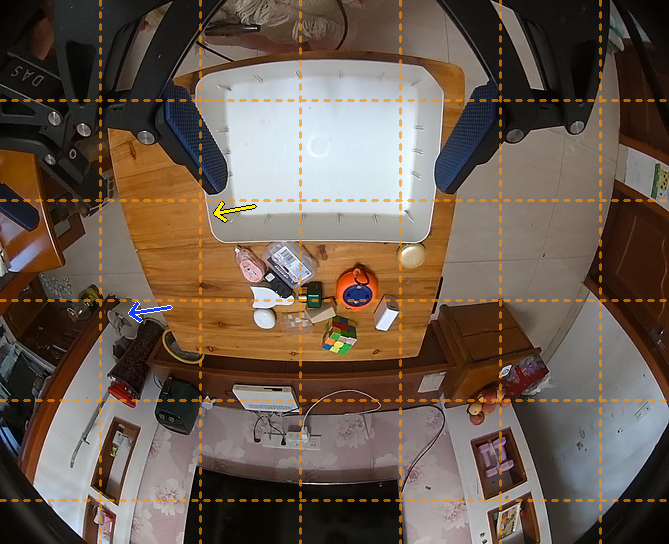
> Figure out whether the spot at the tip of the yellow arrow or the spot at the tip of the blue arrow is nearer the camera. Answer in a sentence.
The nearer one is the spot at the tip of the yellow arrow.
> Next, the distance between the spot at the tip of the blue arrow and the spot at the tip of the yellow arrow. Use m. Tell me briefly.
Close to 1.526 metres.
